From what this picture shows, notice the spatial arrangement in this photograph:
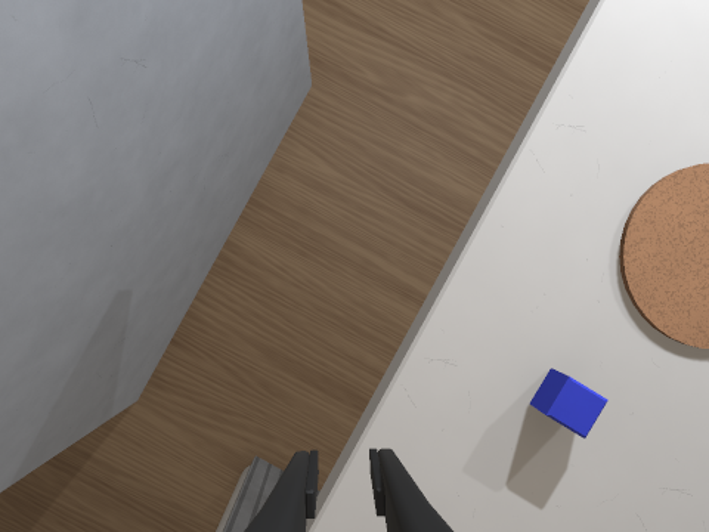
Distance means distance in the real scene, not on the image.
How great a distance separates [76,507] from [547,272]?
3.944 feet

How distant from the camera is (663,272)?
268 millimetres

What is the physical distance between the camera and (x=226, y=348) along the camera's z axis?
1.059 meters

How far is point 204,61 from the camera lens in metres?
0.536

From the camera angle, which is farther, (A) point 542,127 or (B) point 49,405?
(B) point 49,405

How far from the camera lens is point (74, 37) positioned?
0.334 m

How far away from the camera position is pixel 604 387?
0.887ft

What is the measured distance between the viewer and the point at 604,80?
0.890ft

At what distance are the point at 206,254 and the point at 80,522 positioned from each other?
687 mm

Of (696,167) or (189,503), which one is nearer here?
(696,167)

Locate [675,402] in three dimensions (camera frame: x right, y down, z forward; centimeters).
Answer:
(18.1, 7.7, 27.2)

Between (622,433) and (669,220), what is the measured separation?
0.122 m

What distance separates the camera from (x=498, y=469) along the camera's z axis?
0.267 m

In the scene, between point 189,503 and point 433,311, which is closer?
point 433,311

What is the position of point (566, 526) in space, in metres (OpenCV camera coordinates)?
(0.119, 0.147, 0.269)

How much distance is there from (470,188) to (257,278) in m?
0.530

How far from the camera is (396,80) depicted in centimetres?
108.1
